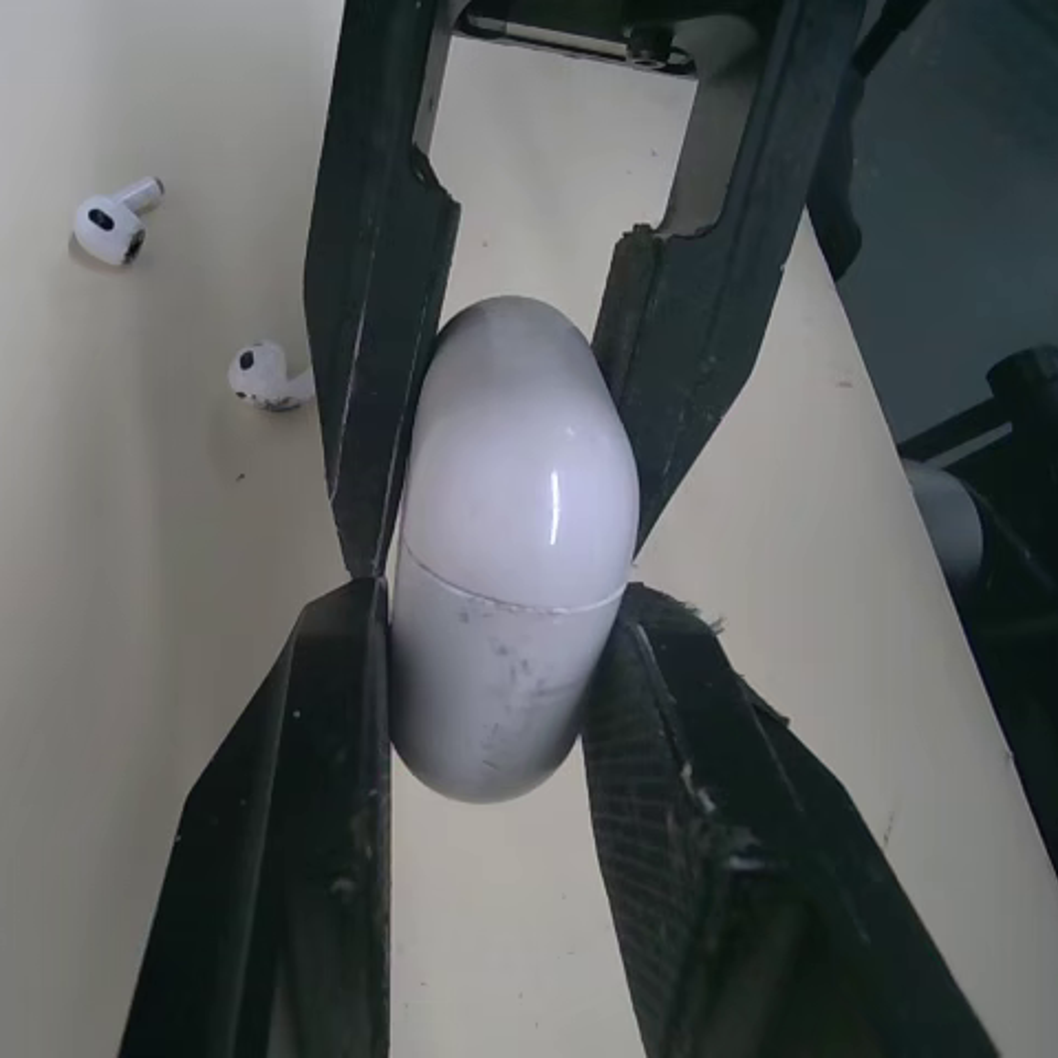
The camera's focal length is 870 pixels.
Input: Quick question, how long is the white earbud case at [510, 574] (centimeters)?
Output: 5.0 cm
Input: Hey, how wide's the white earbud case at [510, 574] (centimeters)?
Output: 1.9 cm
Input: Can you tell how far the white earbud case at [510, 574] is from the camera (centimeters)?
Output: 6.9 cm
